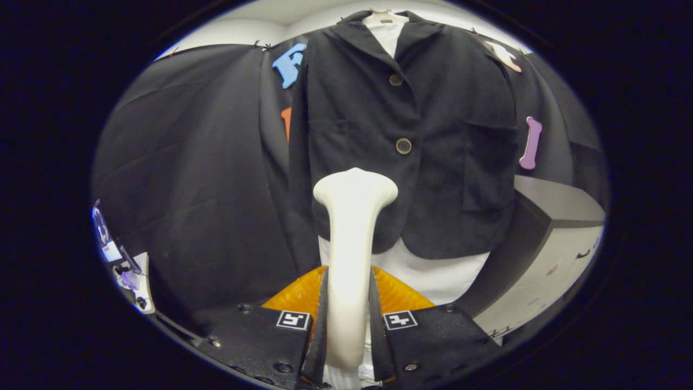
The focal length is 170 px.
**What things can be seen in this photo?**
A dark jacket over a white garment, a white object in the gripper, colourful letters and dark curtains are in view.

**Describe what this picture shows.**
A gripper with orange-yellow fingers holds a white handle-like object up in front of a hanging black jacket, with dark fabric and colourful letters behind it.

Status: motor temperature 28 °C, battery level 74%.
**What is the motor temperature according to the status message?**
28 °C

**How far does the dark jacket at (x=411, y=135) lie from the point of view of this shot? Tell me briefly.**
It's about 22.3 cm away.

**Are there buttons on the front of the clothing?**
Yes, there are.

